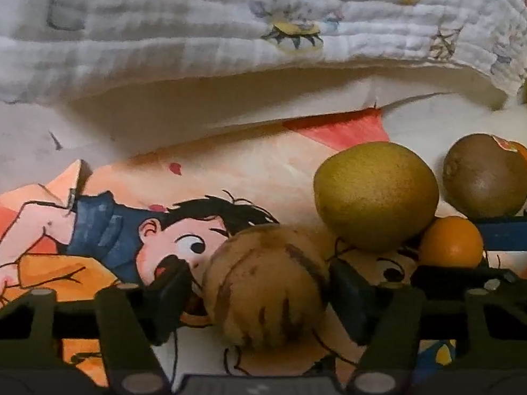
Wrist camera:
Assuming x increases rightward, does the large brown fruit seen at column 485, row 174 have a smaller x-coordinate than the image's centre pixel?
no

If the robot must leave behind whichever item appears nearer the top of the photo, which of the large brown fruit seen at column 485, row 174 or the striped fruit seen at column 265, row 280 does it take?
the striped fruit

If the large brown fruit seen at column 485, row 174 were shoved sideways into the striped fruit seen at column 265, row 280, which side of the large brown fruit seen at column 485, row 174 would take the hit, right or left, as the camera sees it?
left

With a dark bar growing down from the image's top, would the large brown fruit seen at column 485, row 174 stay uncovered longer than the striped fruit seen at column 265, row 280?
no

